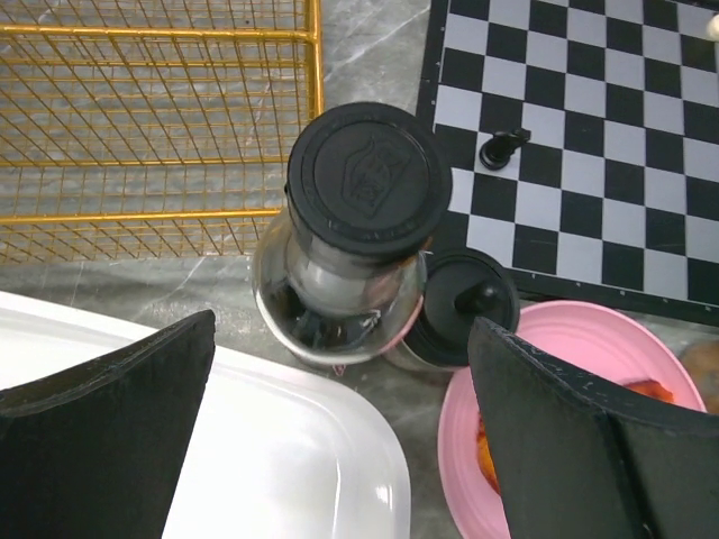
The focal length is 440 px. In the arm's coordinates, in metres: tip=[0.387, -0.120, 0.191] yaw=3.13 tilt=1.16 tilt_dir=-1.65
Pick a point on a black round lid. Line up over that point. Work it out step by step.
Black round lid: pixel (367, 188)
Where the gripper would land: (340, 324)
Error right in the picture: about -0.003 m
Error up in the picture: about 0.014 m
Picture right, in the arm's axes = (cos(yaw), sin(yaw)) = (cos(3.13), sin(3.13)) = (-1.000, 0.012)
Picture up, in the arm's axes = (-sin(yaw), cos(yaw)) = (-0.012, -1.000)
Move = error right * picture right + error up * picture up = -0.003 * (-1.000, 0.012) + 0.014 * (-0.012, -1.000) = (0.003, -0.014) m
New position = tip + move = (0.387, -0.120) + (0.003, -0.014) = (0.390, -0.134) m
Distance to move = sqrt(0.003^2 + (-0.014)^2) = 0.014 m
Lined up before moving (within 0.02 m)? 0.014 < 0.02, so yes
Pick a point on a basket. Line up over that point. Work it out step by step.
Basket: pixel (143, 118)
Where the gripper would land: (340, 324)
Error right in the picture: about -0.141 m
Error up in the picture: about 0.183 m
Picture right, in the arm's axes = (cos(yaw), sin(yaw)) = (cos(3.13), sin(3.13)) = (-1.000, 0.012)
Picture up, in the arm's axes = (-sin(yaw), cos(yaw)) = (-0.012, -1.000)
Move = error right * picture right + error up * picture up = -0.141 * (-1.000, 0.012) + 0.183 * (-0.012, -1.000) = (0.139, -0.185) m
New position = tip + move = (0.387, -0.120) + (0.139, -0.185) = (0.526, -0.305) m
Distance to move = sqrt(0.139^2 + (-0.185)^2) = 0.231 m
Lined up before moving (within 0.02 m)? 0.231 >= 0.02, so no
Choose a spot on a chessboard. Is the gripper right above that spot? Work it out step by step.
Chessboard: pixel (600, 212)
Where the gripper would land: (340, 324)
Error right in the picture: about 0.217 m
Error up in the picture: about 0.116 m
Picture right, in the arm's axes = (cos(yaw), sin(yaw)) = (cos(3.13), sin(3.13)) = (-1.000, 0.012)
Picture up, in the arm's axes = (-sin(yaw), cos(yaw)) = (-0.012, -1.000)
Move = error right * picture right + error up * picture up = 0.217 * (-1.000, 0.012) + 0.116 * (-0.012, -1.000) = (-0.218, -0.113) m
New position = tip + move = (0.387, -0.120) + (-0.218, -0.113) = (0.169, -0.233) m
Distance to move = sqrt((-0.218)^2 + (-0.113)^2) = 0.246 m
Lined up (within 0.02 m)? 0.246 >= 0.02, so no
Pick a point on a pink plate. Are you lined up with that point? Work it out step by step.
Pink plate: pixel (590, 336)
Where the gripper would land: (340, 324)
Error right in the picture: about 0.205 m
Error up in the picture: about 0.020 m (measured in the arm's xy plane; from this camera angle, the point appears below the landing spot)
Picture right, in the arm's axes = (cos(yaw), sin(yaw)) = (cos(3.13), sin(3.13)) = (-1.000, 0.012)
Picture up, in the arm's axes = (-sin(yaw), cos(yaw)) = (-0.012, -1.000)
Move = error right * picture right + error up * picture up = 0.205 * (-1.000, 0.012) + 0.020 * (-0.012, -1.000) = (-0.205, -0.018) m
New position = tip + move = (0.387, -0.120) + (-0.205, -0.018) = (0.182, -0.138) m
Distance to move = sqrt((-0.205)^2 + (-0.018)^2) = 0.206 m
Lined up (within 0.02 m)? 0.206 >= 0.02, so no
